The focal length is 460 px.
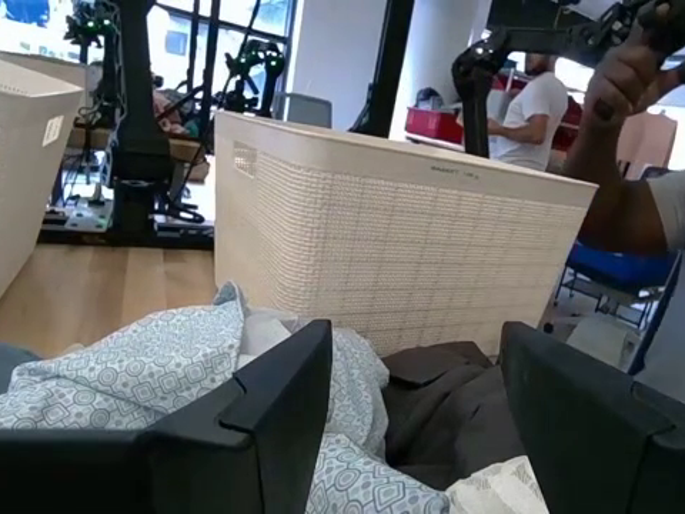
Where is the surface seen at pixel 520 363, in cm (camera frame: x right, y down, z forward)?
(3.6, 2.1, 9.0)

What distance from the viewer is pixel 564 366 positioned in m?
0.076

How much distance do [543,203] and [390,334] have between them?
19.6cm

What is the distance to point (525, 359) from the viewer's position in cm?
8.7

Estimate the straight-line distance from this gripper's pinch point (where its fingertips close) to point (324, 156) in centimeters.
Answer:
25.8

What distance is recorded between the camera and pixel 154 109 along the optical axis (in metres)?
0.699

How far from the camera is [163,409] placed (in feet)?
0.626

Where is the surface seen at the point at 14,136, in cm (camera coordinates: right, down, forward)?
(-22.4, -8.3, 33.2)

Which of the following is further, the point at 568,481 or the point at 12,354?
the point at 12,354

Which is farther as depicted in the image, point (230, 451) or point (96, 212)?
point (96, 212)

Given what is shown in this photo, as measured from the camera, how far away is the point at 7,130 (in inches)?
12.99

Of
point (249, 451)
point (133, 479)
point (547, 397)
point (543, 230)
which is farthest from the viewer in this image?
point (543, 230)

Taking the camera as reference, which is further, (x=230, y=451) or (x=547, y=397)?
(x=547, y=397)

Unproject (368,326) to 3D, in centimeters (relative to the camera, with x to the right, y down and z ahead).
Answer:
(2.5, 6.3, 42.3)

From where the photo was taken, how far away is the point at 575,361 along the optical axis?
78mm

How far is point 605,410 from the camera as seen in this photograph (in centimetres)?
6.2

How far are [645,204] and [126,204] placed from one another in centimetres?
67.7

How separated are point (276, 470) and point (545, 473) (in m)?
0.049

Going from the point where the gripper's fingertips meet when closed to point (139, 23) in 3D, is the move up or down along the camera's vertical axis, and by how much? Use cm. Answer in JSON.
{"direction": "up", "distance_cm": 32.7}

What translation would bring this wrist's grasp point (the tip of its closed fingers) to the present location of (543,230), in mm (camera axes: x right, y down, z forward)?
(185, -47, 345)

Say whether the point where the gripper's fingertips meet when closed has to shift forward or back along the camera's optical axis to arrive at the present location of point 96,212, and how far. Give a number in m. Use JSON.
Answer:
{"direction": "forward", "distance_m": 0.534}

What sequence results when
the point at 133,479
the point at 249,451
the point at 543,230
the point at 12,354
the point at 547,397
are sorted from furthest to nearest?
the point at 543,230, the point at 12,354, the point at 547,397, the point at 249,451, the point at 133,479

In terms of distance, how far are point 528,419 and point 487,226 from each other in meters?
0.354

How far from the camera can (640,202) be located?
528mm

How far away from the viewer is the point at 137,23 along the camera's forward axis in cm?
62.5

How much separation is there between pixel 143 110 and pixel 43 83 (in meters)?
0.119
